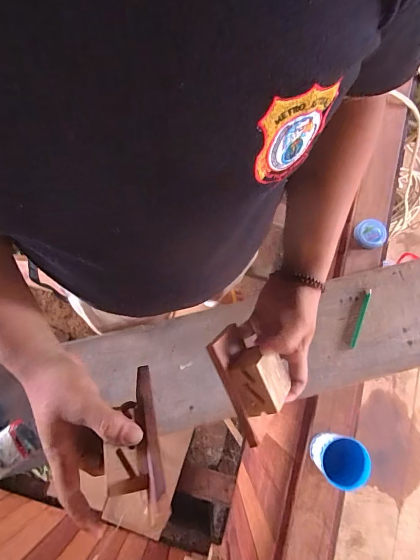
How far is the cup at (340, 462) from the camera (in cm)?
57.8
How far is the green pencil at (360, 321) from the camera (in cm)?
64.8
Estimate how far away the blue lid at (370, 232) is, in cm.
70.7
